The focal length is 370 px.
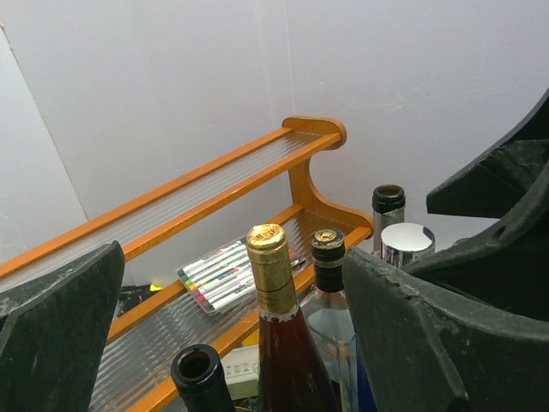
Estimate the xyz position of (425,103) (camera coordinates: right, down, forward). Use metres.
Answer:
(0.235, -0.161, 0.607)

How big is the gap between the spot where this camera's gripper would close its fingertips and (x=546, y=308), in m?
0.121

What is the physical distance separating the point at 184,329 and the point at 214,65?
1.282ft

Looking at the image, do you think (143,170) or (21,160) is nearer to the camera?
(21,160)

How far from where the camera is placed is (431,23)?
0.556 m

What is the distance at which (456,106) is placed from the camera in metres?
0.610

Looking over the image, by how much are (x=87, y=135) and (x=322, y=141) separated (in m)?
0.401

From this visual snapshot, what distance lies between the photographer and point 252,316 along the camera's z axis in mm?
419

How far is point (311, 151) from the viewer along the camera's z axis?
468mm

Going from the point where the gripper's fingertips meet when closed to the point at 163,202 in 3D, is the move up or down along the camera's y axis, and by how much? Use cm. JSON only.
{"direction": "up", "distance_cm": 2.4}

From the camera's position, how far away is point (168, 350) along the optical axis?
1.318 ft

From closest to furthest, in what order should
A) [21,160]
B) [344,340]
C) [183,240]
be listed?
1. [344,340]
2. [21,160]
3. [183,240]

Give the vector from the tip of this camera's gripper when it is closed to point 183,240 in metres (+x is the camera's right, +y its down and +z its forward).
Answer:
(-0.161, 0.049, 0.563)

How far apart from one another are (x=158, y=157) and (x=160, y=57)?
165 mm

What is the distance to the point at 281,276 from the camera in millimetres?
263

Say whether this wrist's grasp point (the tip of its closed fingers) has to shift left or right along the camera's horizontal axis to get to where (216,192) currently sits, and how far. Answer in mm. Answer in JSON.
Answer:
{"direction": "left", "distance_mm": 47}

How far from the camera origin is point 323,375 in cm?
32.3

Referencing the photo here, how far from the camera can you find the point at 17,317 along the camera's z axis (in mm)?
73

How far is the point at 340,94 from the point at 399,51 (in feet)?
0.336

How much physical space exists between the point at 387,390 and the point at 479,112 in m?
0.615

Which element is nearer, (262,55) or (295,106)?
(262,55)

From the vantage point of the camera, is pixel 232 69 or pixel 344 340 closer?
pixel 344 340

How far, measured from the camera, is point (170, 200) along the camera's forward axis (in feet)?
1.354

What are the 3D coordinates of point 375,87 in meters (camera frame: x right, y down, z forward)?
(0.155, -0.183, 0.595)

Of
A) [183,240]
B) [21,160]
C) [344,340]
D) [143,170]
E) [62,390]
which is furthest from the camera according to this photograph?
[183,240]

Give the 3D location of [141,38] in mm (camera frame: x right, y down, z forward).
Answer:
(-204, -256, 547)

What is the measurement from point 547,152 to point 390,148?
429 millimetres
